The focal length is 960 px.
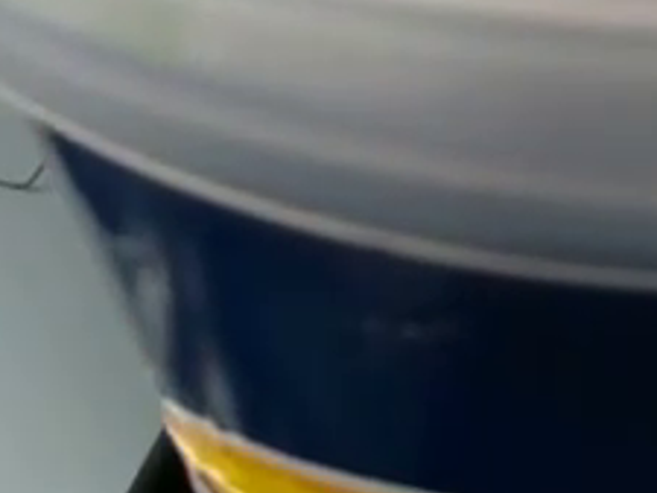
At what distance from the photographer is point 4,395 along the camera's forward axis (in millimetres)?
1400

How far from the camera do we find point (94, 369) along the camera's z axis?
1383 millimetres

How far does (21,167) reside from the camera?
1.608 m

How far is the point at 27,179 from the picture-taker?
1.589m

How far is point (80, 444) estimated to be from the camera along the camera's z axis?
1.330 m
